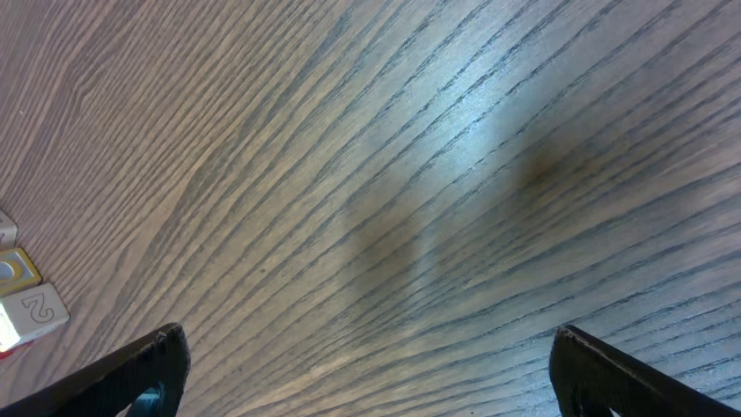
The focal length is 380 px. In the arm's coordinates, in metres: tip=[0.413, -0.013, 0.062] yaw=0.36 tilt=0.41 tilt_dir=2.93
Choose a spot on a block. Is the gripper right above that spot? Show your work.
Block: at (35, 313)
Spot straight below the gripper: (424, 258)
Gap right in the image ~ -0.258 m
Gap up in the image ~ -0.070 m
Image right, in the arm's axes = (cos(yaw), sin(yaw)) = (cos(0.36), sin(0.36)) = (0.936, 0.352)
Image up, in the arm's axes = (-sin(yaw), cos(yaw)) = (-0.352, 0.936)
Move = gap right * image right + gap up * image up = -0.258 * (0.936, 0.352) + (-0.070) * (-0.352, 0.936) = (-0.217, -0.156) m
New position = tip + move = (0.413, -0.013) + (-0.217, -0.156) = (0.196, -0.169) m
Length of the move = sqrt((-0.217)**2 + (-0.156)**2) = 0.267 m
Lined up (within 0.02 m)? 0.267 >= 0.02, so no
